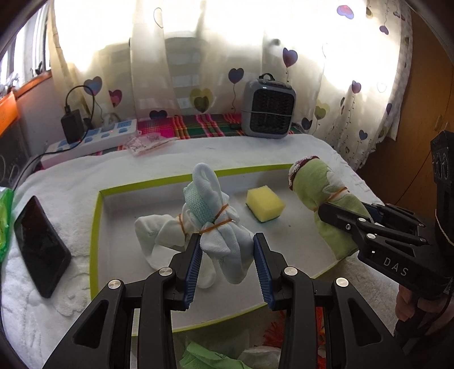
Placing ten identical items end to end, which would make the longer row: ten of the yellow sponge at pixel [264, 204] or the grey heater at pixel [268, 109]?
the grey heater
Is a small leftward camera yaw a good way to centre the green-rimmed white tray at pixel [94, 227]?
yes
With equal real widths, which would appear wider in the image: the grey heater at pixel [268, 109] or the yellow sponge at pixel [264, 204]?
the yellow sponge
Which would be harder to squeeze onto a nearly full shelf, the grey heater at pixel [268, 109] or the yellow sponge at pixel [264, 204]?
the grey heater
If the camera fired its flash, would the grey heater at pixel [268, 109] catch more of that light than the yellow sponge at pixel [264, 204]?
no
